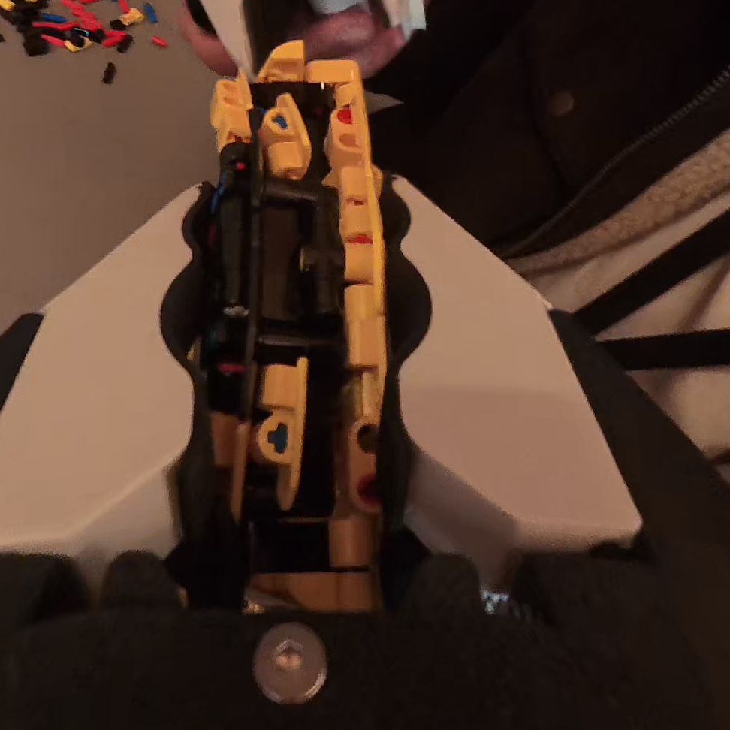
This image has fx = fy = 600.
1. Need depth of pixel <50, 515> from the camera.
approx. 0.066 m
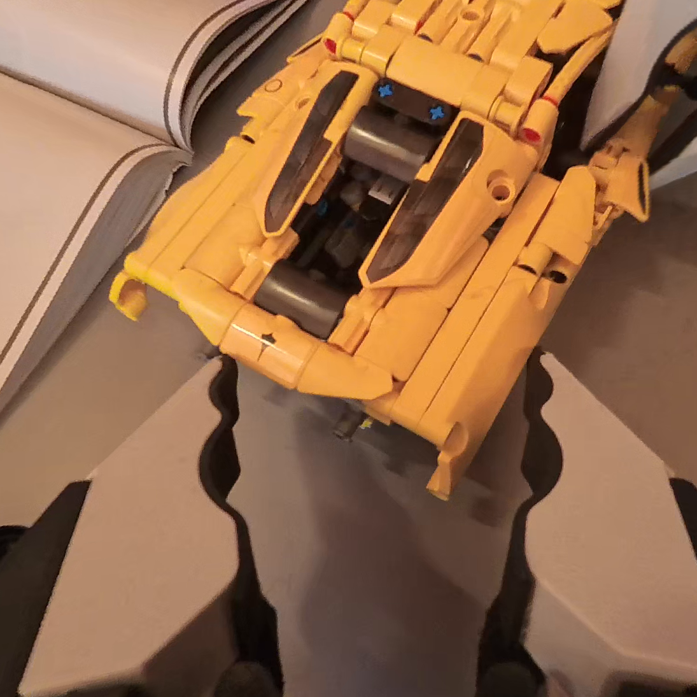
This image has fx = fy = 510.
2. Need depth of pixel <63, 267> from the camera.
approx. 0.195 m
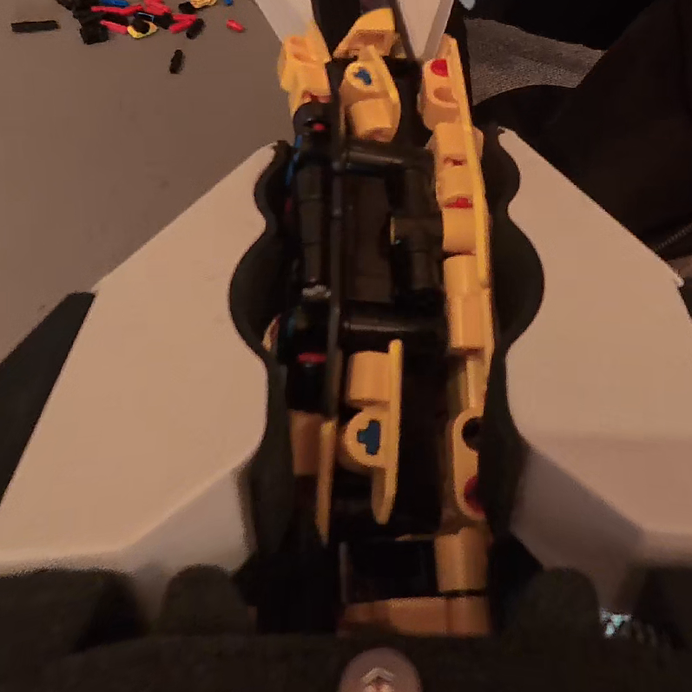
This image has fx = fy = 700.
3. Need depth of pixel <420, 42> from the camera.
approx. 0.139 m
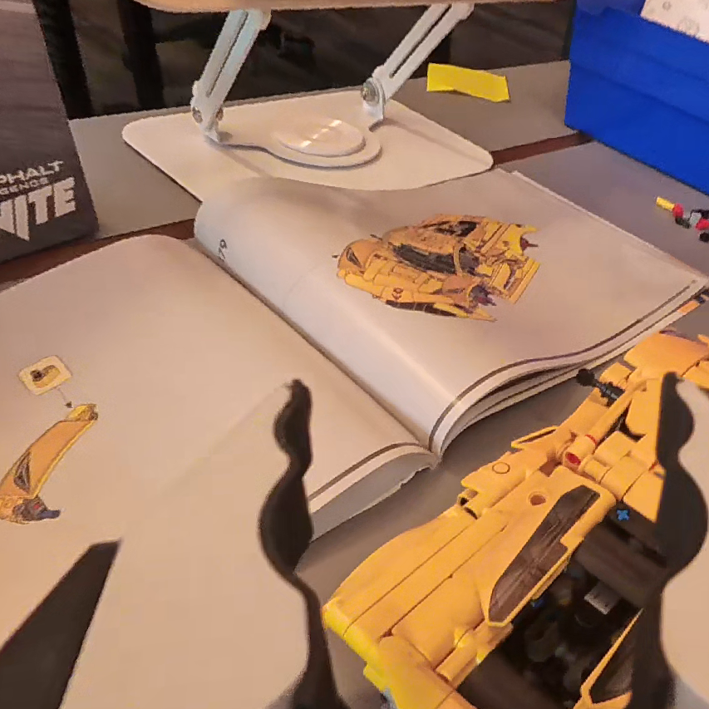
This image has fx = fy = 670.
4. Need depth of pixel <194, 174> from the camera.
approx. 0.474 m
